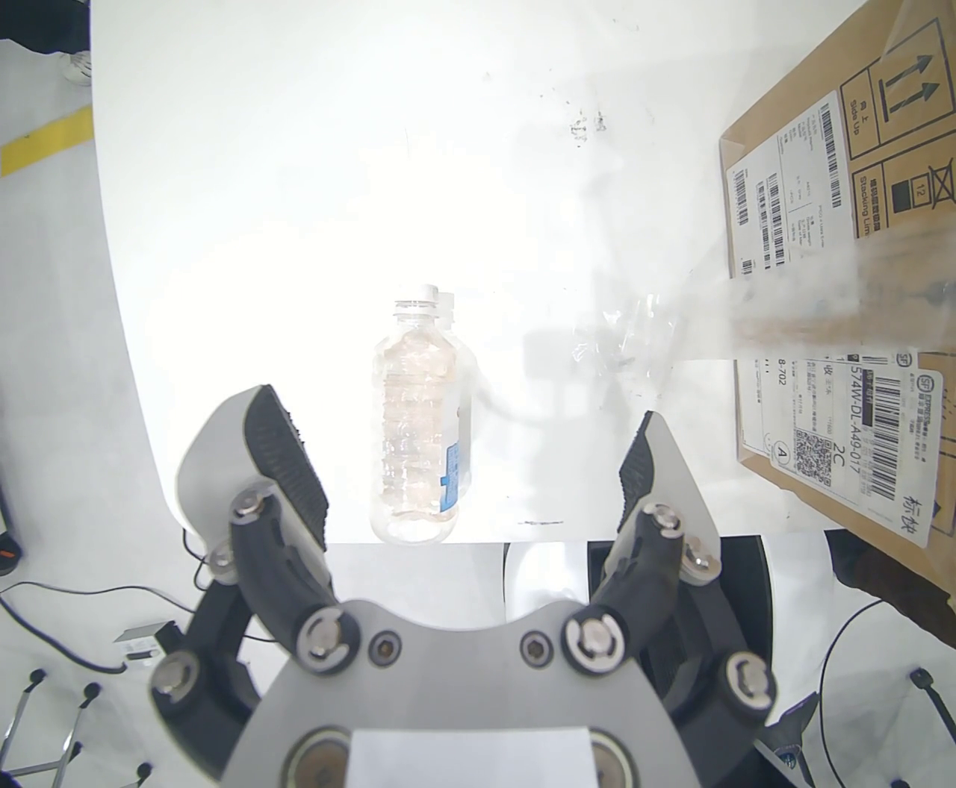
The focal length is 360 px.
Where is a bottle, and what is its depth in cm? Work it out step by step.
Pixel: (416, 365)
Endpoints: (413, 543), (418, 286)
Size in pixels = √((418 − 413)² + (543 − 286)²) = 257 px
Real size ≈ 17.4 cm
Distance from the camera = focal length × real size / size in pixels = 360 × 17.4 / 257 = 24.4 cm
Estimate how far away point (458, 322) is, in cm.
27.7
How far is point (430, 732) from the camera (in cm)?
4.6
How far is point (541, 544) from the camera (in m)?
0.393
